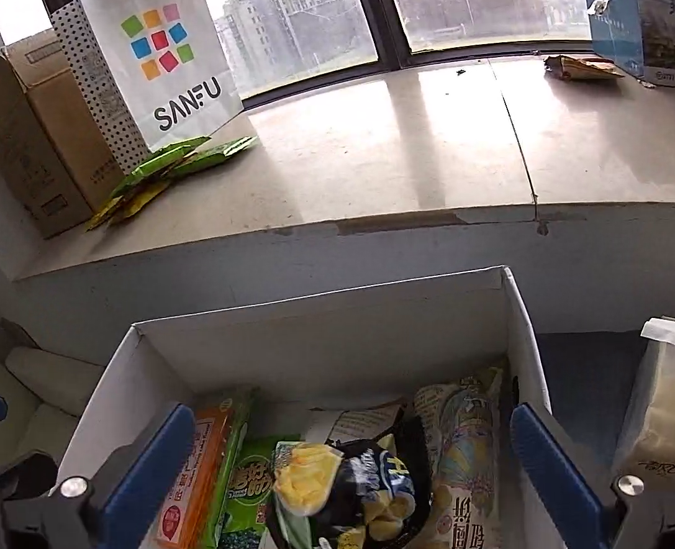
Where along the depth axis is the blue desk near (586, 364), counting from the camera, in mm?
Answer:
252 mm
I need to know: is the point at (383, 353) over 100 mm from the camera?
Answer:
yes
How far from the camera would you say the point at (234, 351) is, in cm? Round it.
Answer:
28 cm
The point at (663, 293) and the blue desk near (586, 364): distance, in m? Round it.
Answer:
0.09 m
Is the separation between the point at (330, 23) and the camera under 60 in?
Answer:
yes
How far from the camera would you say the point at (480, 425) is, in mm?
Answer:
207 mm
